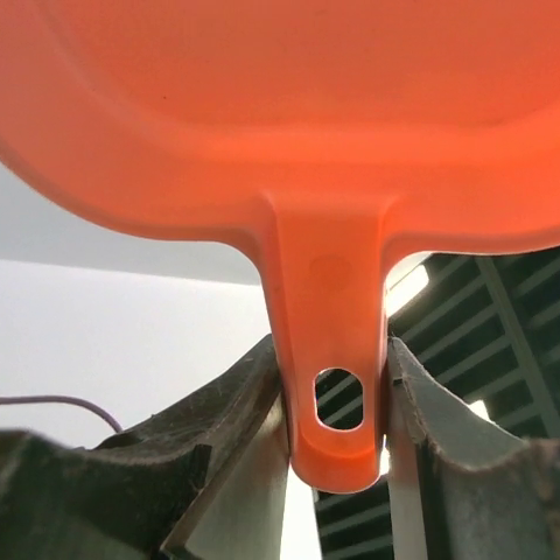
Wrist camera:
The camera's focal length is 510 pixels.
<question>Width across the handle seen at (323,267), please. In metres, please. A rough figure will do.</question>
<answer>Approximately 0.02 metres.</answer>
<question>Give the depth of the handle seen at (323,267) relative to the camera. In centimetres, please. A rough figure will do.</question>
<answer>Approximately 10 centimetres.</answer>
